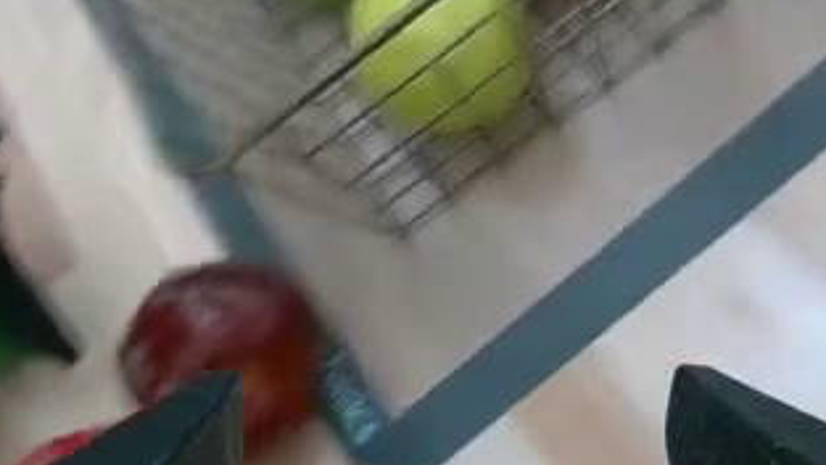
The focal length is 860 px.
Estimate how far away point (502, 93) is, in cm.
31.8
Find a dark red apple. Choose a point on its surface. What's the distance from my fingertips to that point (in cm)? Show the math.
Where the fingertips would meet: at (469, 413), depth ≈ 10.9 cm
Dark red apple: at (225, 318), depth ≈ 30.7 cm
Forward = object depth − fingertip depth = 30.7 − 10.9 = 19.8 cm
Right of the fingertips ≈ -6.8 cm
Down from the fingertips ≈ 0.0 cm
Distance = √(forward² + right² + down²) = √(19.8² + (-6.8)² + 0.0²) = 20.9 cm
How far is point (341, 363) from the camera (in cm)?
34.5
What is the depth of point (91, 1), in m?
0.523
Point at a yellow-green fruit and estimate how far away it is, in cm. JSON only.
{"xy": [478, 77], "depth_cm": 30.9}
